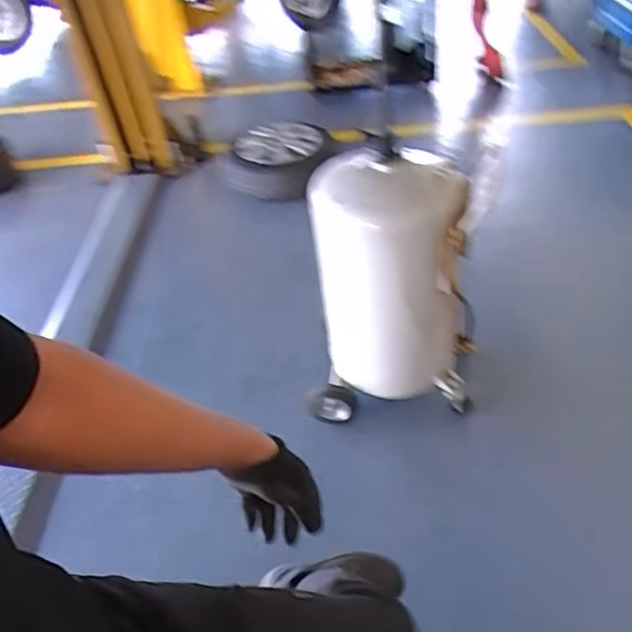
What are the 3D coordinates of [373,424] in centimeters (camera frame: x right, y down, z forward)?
(17.4, 32.3, 175.9)

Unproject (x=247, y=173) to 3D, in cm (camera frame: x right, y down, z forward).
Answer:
(-28.9, -61.3, 270.6)

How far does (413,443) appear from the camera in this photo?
1739 mm

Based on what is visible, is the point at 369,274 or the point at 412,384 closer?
the point at 369,274

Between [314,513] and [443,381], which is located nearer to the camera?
[314,513]

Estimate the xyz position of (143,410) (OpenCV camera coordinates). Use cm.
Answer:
(-13.5, 7.6, 48.9)

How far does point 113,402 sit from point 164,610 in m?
0.184

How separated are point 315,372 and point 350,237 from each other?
0.763 m

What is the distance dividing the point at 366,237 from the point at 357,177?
146 millimetres

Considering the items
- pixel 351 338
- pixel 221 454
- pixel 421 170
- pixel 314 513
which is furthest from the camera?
pixel 351 338

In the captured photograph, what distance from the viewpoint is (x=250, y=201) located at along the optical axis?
2.670 m

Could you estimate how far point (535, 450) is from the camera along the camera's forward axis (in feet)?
5.380

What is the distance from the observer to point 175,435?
20.13 inches

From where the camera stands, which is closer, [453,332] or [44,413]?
[44,413]

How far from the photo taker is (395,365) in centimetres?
180.5

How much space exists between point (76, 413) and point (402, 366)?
1.418 metres

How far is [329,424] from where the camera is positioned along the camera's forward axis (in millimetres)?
1779

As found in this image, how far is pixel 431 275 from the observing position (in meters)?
1.457

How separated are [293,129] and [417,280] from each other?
4.858ft

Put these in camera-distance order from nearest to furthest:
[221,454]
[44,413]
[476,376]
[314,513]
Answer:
[44,413], [221,454], [314,513], [476,376]

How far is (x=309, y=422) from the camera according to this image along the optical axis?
177.6cm

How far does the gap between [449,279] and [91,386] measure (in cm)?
116.1

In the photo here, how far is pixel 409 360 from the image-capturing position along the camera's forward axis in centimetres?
176.0
